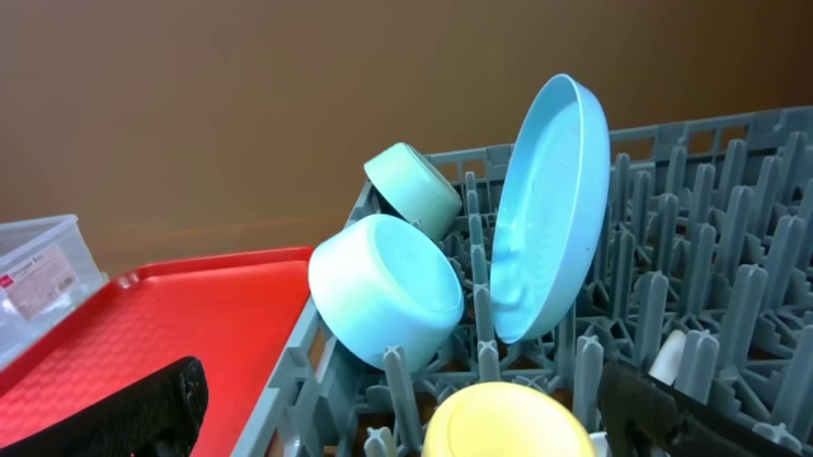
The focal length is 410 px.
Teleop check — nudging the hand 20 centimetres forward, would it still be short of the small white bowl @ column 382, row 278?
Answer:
no
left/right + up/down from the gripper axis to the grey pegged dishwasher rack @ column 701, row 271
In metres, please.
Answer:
right by 0.218 metres and down by 0.082 metres
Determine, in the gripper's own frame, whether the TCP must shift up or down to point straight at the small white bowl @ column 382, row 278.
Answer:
down
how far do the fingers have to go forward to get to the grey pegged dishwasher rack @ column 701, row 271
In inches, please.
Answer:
7.4 inches
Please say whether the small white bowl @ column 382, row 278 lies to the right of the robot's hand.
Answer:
no
